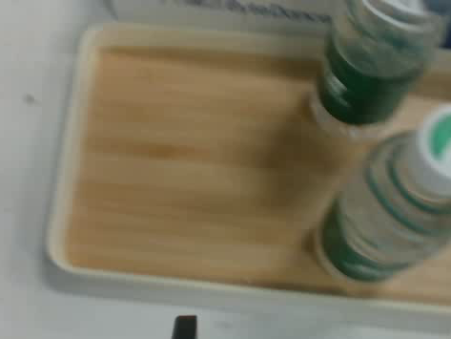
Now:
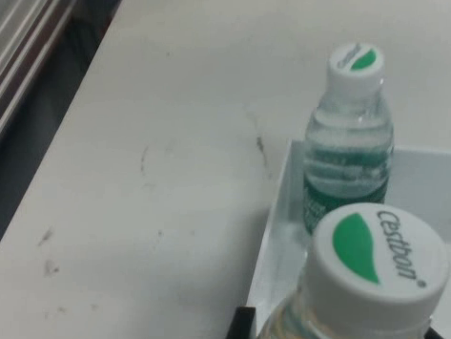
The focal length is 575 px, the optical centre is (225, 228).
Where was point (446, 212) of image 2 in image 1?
out of view
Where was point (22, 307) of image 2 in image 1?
out of view
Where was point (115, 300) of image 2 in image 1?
out of view
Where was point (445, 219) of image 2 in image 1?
out of view
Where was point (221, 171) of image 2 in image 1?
out of view
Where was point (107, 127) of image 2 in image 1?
out of view
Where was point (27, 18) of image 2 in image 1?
out of view
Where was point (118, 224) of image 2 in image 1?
out of view
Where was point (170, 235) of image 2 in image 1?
out of view
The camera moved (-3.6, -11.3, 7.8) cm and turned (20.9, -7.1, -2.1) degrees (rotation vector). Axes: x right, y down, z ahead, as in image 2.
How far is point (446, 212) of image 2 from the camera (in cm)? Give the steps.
Same point in image 1: out of view, so can't triangulate
Depth: about 47.1 cm
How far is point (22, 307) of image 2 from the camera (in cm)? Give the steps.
Same point in image 1: out of view, so can't triangulate
Depth: about 47.3 cm
